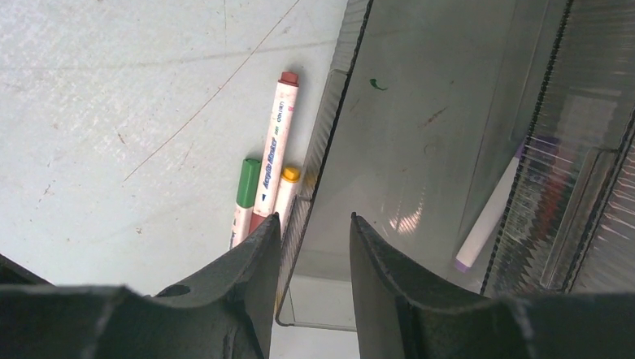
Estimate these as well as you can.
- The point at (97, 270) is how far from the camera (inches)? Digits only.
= 9.4
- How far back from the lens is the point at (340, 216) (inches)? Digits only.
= 9.9
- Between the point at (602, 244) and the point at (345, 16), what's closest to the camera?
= point at (602, 244)
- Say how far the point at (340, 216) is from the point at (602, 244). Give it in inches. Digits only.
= 5.8
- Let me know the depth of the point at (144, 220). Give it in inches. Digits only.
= 9.1
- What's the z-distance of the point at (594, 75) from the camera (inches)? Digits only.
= 5.8
